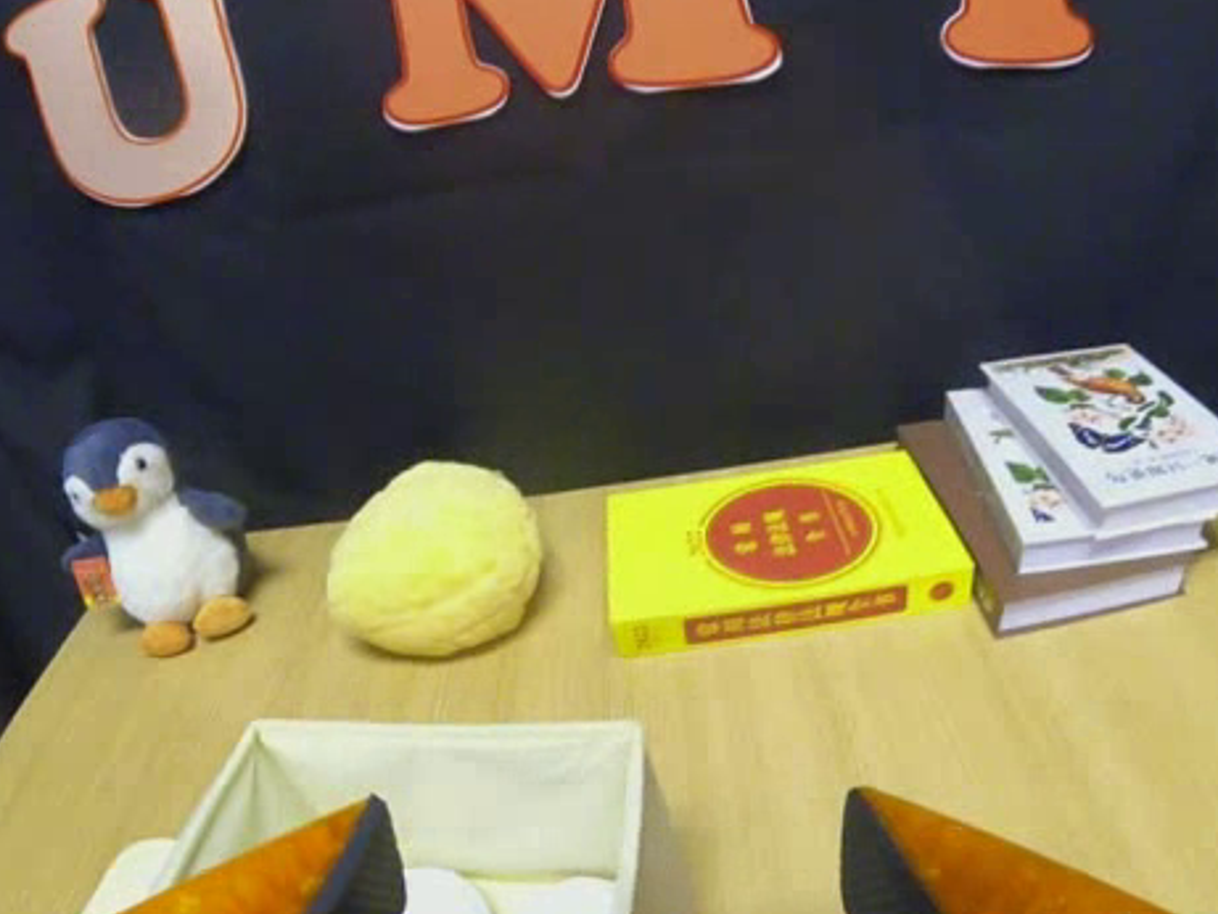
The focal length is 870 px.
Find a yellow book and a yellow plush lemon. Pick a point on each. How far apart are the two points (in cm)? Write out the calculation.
Yellow book: at (762, 553), depth ≈ 62.1 cm
Yellow plush lemon: at (434, 566), depth ≈ 59.2 cm
Difference across the image ≈ 23.3 cm
Depth difference = 62.1 - 59.2 = 2.9 cm
Total distance = √(difference across the image² + depth difference²) = √(23.3² + 2.9²) = 23.5 cm
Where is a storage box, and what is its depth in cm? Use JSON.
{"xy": [529, 799], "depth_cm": 36.5}
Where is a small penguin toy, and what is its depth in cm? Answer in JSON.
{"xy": [165, 527], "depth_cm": 66.4}
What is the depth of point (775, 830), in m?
0.441
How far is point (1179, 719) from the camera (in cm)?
43.6
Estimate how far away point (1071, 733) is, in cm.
45.4
